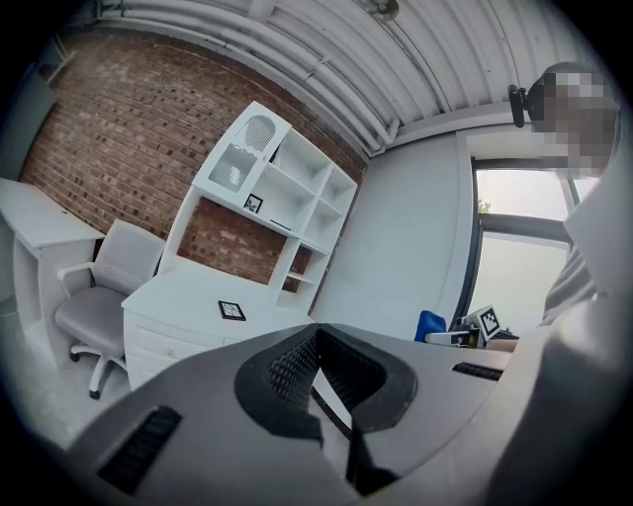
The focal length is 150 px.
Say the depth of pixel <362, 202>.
160.0cm
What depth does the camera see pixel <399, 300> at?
98.6cm
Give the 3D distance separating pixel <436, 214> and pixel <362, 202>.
81.0cm
